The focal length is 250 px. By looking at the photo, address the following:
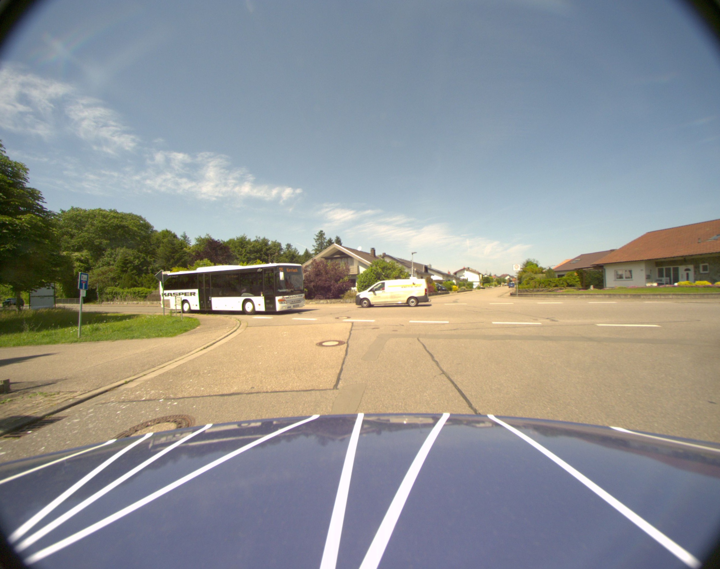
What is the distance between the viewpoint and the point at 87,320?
14.2 meters

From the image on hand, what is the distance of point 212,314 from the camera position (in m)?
18.5

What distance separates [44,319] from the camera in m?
13.4

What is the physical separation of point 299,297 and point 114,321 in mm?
10941

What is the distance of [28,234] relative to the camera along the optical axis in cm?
1173

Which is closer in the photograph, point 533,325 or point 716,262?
point 533,325

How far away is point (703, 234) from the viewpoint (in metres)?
26.5

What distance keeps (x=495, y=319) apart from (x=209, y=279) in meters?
18.3

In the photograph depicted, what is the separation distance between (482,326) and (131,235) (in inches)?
3505

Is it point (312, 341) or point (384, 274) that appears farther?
point (384, 274)

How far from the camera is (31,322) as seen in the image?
42.2ft

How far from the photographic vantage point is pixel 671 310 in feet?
37.6

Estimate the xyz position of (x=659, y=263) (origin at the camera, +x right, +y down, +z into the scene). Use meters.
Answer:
(33.58, -2.70, 28.52)

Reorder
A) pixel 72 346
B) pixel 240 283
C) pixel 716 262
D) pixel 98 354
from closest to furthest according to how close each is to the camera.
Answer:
pixel 98 354 → pixel 72 346 → pixel 240 283 → pixel 716 262

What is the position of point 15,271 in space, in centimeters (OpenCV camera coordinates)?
(-1649, -77, 1204)

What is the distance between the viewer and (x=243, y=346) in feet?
24.7

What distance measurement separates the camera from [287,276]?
1541 cm

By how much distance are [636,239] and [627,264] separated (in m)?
7.34

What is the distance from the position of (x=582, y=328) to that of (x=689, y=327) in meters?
3.07

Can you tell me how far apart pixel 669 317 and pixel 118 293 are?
186ft

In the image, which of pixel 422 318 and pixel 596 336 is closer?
pixel 596 336

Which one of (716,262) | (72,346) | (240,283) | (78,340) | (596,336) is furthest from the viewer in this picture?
(716,262)

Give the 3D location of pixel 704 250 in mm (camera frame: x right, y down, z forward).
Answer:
(32186, -3442, 23748)
